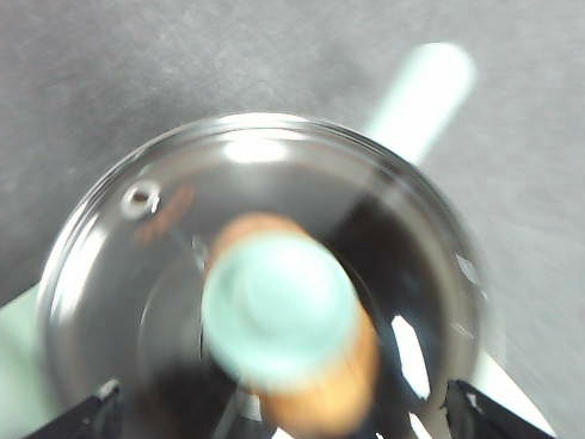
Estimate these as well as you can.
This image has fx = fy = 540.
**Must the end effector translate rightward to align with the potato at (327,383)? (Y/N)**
Y

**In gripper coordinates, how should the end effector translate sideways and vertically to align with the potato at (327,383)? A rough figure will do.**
right 1 centimeter, then down 4 centimeters

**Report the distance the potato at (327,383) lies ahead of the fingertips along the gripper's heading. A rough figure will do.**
7 centimeters

